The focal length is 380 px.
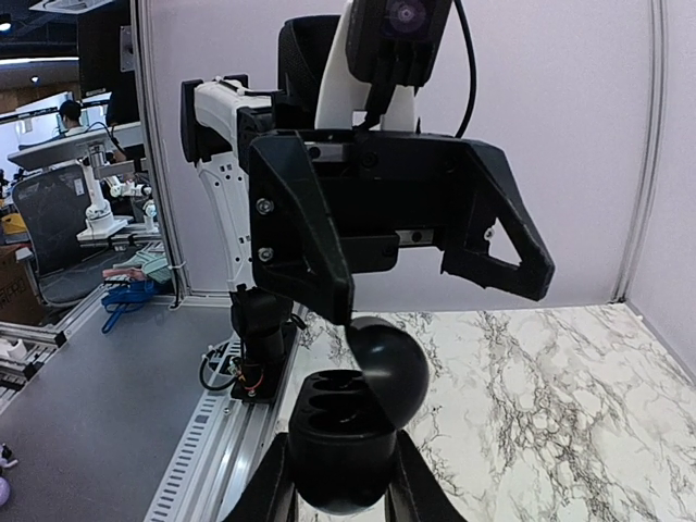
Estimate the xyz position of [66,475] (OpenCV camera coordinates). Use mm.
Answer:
(-369, 295, 356)

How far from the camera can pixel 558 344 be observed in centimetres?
57.8

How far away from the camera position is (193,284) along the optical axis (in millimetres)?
803

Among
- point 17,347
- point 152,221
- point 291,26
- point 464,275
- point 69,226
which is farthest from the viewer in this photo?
point 69,226

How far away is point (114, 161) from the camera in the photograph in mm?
800

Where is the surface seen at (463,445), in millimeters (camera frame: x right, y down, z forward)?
(160, 237, 420)

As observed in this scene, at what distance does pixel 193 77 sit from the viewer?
2.005 feet

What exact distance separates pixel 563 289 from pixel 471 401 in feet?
1.395

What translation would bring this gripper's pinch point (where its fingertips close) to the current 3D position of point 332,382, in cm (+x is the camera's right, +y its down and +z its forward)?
(-0.3, -1.9, 0.4)

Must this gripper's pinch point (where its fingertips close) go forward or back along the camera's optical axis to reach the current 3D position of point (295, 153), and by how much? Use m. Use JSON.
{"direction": "forward", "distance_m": 0.042}

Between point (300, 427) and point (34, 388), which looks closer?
point (300, 427)

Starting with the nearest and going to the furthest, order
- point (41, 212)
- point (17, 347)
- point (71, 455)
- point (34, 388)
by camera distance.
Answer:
point (71, 455), point (34, 388), point (17, 347), point (41, 212)

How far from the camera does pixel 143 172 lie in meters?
0.797

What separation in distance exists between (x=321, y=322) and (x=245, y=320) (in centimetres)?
21.1

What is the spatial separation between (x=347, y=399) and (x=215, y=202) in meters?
0.456

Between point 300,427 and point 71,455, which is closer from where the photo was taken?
point 300,427

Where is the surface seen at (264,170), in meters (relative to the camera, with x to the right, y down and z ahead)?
(-0.027, -0.033, 0.135)

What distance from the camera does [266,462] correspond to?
7.6 cm

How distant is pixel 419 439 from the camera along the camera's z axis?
0.435 metres

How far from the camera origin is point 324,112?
171 millimetres

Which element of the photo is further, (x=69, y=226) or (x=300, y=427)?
(x=69, y=226)

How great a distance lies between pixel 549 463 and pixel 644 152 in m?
0.657

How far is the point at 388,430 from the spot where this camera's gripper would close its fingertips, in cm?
2.3

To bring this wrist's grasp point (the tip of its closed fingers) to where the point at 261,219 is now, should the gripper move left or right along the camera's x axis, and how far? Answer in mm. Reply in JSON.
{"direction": "left", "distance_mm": 32}

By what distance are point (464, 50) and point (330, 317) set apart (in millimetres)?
627

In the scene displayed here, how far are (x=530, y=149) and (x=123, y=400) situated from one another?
0.834 meters

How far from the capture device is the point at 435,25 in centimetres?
13.1
